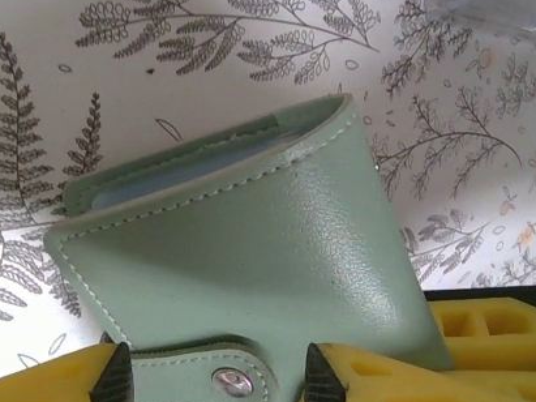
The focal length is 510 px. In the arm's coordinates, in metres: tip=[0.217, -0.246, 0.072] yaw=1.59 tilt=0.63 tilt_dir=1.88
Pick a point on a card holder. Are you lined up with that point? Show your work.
Card holder: pixel (244, 247)
Going straight down, the gripper lands at: (155, 312)
Error right in the image ~ 0.013 m
Error up in the image ~ 0.017 m
Image right, in the arm's axes = (cos(yaw), sin(yaw)) = (cos(1.59), sin(1.59)) = (-0.019, 1.000)
Image up, in the arm's axes = (-sin(yaw), cos(yaw)) = (-1.000, -0.019)
Move = error right * image right + error up * image up = 0.013 * (-0.019, 1.000) + 0.017 * (-1.000, -0.019) = (-0.017, 0.013) m
Target = tip + move = (0.217, -0.246) + (-0.017, 0.013) = (0.200, -0.233) m
Distance to move = sqrt((-0.017)**2 + 0.013**2) = 0.021 m
Lined up (within 0.02 m)? 0.021 >= 0.02, so no
